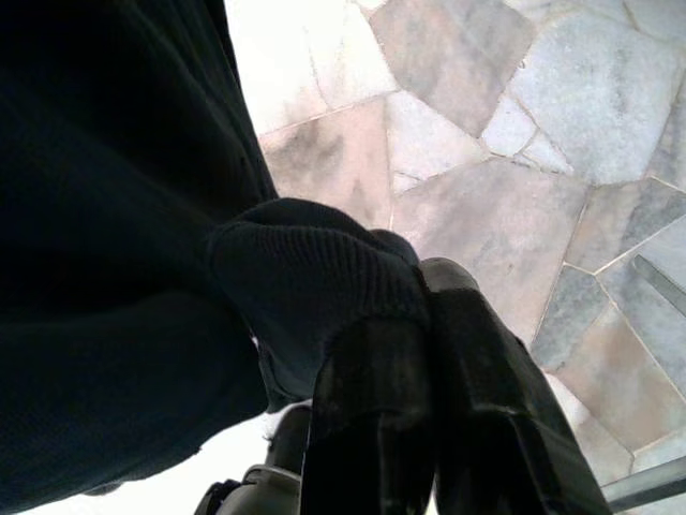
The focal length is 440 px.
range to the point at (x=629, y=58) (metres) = 0.81
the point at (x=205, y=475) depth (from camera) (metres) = 0.65
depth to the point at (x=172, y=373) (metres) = 0.09
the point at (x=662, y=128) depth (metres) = 0.78
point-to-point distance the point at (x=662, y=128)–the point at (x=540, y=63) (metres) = 0.25
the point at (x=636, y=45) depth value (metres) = 0.81
